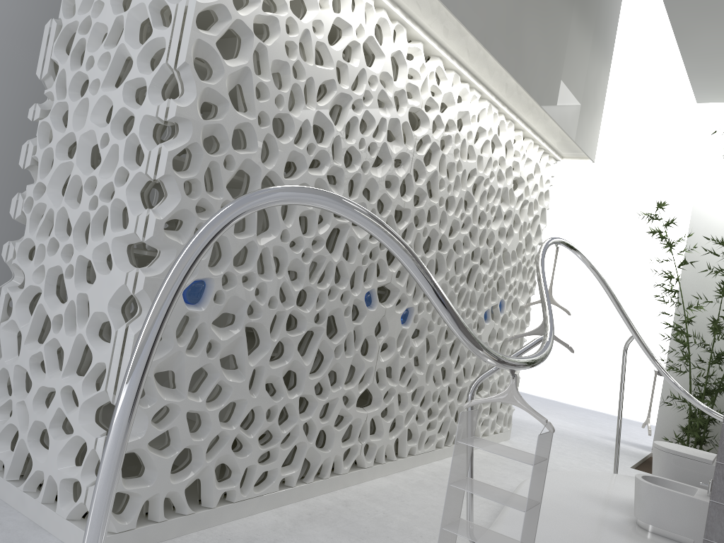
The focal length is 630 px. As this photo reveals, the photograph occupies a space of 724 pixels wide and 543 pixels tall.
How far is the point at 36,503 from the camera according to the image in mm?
2990

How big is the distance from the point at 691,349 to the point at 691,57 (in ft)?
11.4

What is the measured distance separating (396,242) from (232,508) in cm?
210

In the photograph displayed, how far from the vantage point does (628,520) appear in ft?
13.8

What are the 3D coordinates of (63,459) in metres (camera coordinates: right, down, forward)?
(-1.40, 0.88, 2.94)

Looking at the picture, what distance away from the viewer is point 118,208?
116 inches

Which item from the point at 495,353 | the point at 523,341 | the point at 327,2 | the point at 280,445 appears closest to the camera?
the point at 495,353

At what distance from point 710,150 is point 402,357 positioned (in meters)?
5.33

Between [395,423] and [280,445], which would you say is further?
[395,423]

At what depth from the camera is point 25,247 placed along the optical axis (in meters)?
3.37

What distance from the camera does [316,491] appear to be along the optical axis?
4.01 meters

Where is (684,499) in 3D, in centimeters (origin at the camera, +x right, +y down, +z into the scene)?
(201, 142, 391)

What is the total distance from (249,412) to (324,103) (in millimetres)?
1810

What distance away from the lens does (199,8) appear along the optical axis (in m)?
2.78

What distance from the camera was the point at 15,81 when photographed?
434cm

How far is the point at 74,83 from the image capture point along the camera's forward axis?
10.7 feet

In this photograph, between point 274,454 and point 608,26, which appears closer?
point 274,454

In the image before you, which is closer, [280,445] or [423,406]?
[280,445]

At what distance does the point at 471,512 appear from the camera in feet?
11.7

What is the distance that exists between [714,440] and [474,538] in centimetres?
584

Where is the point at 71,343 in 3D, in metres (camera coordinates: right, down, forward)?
(-1.39, 0.35, 2.99)

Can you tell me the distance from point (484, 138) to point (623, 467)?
3733mm

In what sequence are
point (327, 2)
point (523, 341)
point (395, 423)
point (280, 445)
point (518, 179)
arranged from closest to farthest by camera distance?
point (327, 2) < point (280, 445) < point (395, 423) < point (518, 179) < point (523, 341)
